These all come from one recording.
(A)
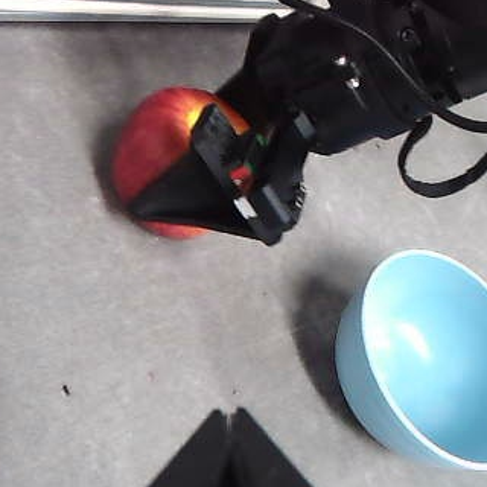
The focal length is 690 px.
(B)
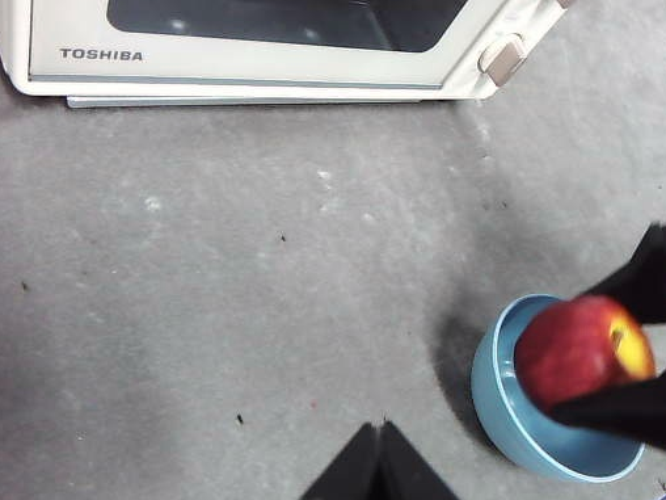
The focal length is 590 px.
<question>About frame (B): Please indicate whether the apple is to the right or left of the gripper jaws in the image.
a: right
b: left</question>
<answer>a</answer>
